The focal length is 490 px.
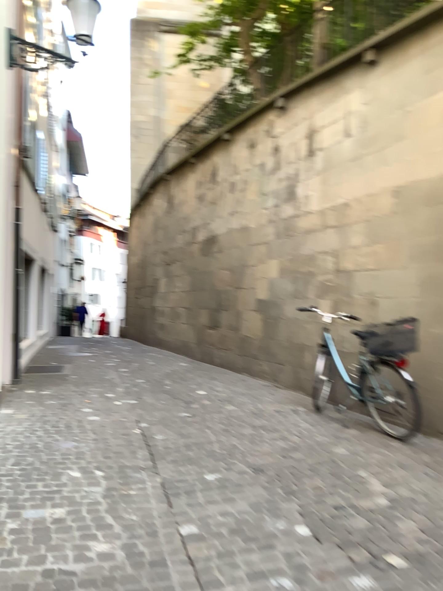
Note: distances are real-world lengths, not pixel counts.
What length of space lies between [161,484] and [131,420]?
5.44 feet

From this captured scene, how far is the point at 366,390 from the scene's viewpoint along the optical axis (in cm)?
461

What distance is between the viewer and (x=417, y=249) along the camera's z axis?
459 centimetres

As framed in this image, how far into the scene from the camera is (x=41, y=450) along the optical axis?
3867mm

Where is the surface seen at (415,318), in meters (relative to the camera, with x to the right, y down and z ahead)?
(1.82, 0.28, 4.57)

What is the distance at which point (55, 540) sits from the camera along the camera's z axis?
2514 millimetres

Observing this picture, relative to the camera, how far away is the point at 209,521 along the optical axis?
2.81 meters

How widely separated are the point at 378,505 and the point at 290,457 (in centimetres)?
97

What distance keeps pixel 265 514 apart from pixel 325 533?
1.26ft

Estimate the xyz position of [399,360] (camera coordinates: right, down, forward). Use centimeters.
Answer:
(156, 62, 427)

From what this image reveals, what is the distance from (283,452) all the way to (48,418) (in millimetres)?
2323

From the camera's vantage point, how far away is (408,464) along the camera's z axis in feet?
12.2

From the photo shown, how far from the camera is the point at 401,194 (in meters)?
4.81

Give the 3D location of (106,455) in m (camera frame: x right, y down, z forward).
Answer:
(-0.91, 1.32, 3.89)

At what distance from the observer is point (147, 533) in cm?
266

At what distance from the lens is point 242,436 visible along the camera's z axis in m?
4.44
